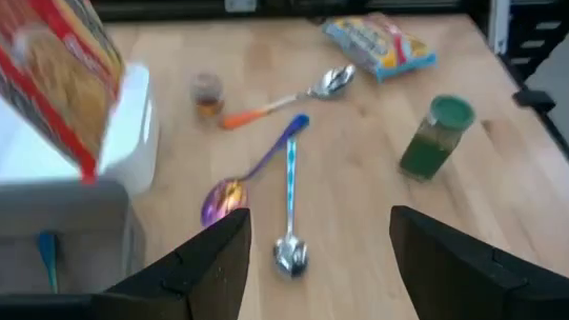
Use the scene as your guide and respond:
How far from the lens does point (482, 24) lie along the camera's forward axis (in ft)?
1.958

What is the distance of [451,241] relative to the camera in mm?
78

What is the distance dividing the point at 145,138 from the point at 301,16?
1.169ft

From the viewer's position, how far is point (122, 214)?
0.372m

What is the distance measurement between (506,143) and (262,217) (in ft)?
1.130

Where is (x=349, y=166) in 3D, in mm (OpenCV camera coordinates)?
(81, 8, 424)

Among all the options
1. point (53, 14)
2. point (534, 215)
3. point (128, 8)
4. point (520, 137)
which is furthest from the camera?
point (128, 8)

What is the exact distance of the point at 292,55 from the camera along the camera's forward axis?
0.534 meters

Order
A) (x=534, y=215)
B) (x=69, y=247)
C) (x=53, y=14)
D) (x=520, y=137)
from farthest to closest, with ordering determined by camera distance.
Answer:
1. (x=520, y=137)
2. (x=534, y=215)
3. (x=69, y=247)
4. (x=53, y=14)

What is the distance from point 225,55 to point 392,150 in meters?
0.289

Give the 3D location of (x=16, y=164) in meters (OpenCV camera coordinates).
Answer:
(-0.316, 0.006, 0.398)

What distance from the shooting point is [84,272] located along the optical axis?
1.118 ft

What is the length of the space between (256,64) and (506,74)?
1.303ft

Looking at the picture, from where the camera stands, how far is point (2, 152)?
1.305ft

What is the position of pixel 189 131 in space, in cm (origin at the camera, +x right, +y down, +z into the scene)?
(-12.3, -3.8, 44.5)

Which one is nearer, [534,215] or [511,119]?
[534,215]

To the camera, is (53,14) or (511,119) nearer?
(53,14)

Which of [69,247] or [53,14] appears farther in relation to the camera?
[69,247]

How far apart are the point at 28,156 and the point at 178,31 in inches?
11.28

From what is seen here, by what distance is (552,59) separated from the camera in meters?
1.840

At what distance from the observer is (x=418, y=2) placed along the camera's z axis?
0.607 meters

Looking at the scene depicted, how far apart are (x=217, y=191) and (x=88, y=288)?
157 millimetres

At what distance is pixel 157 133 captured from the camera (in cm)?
42.0
